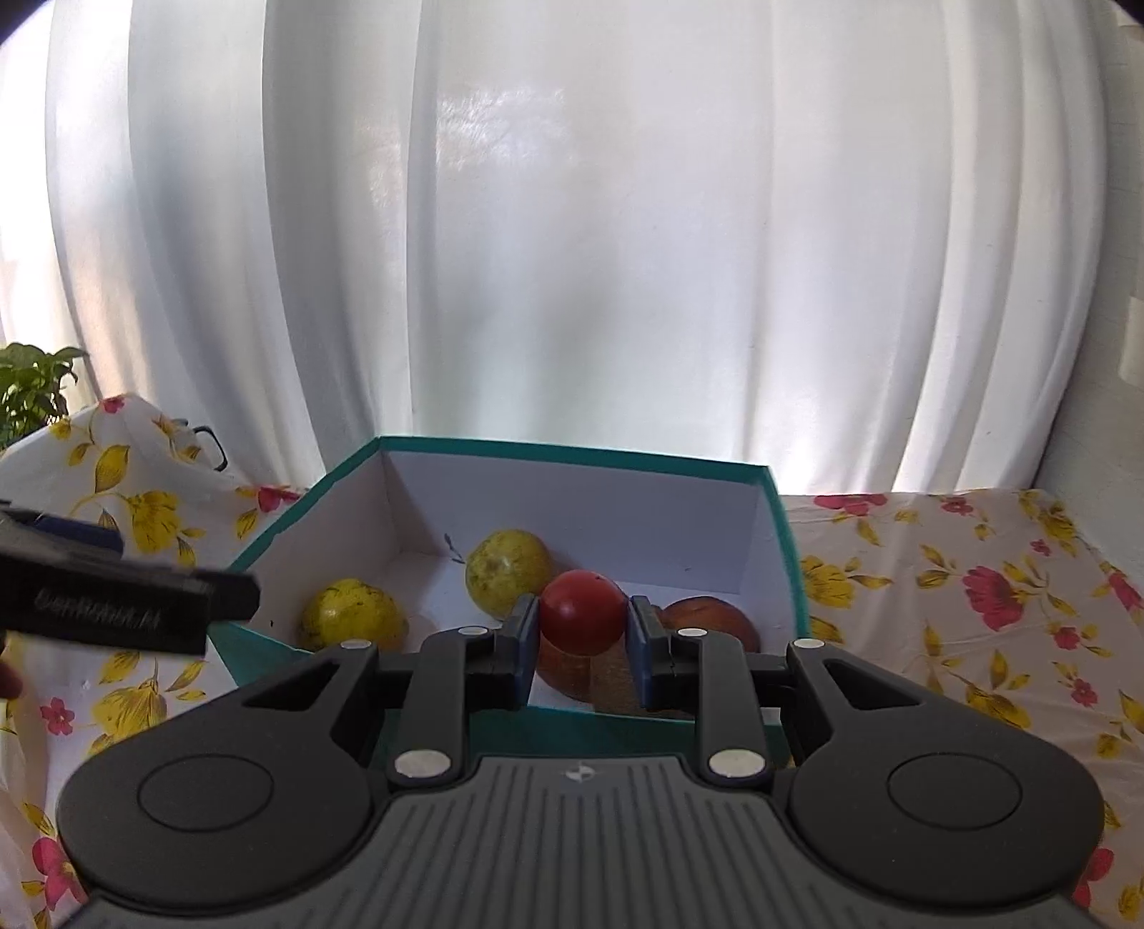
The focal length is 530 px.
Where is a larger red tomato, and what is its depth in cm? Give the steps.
Pixel: (581, 604)
Endpoints: (583, 569), (583, 655)
Apparent size = 655 - 569 = 86 px
Actual size ≈ 2.1 cm
Depth = focal length * actual size / apparent size = 530 * 2.1 / 86 = 12.9 cm
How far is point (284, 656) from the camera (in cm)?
20.0
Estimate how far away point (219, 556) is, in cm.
40.6
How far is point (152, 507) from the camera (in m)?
0.366
